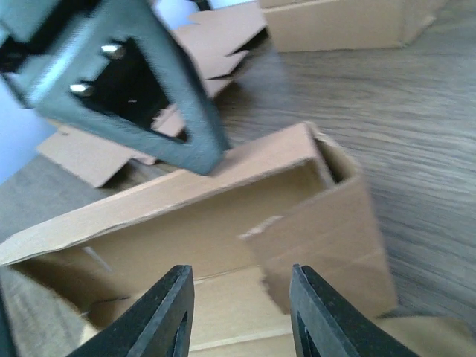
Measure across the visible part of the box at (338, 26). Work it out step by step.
True size ≈ 19.3 cm
Opposite edges: (268, 26), (428, 26)
Apparent size = 428 - 268 = 160 px
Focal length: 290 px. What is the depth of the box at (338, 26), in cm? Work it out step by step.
Depth = focal length * true size / apparent size = 290 * 19.3 / 160 = 35.0 cm
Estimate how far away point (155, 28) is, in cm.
11.8
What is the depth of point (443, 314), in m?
0.148
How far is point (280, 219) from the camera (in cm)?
10.9
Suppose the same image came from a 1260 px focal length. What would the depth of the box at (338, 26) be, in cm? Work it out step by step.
Depth = focal length * true size / apparent size = 1260 * 19.3 / 160 = 152.0 cm
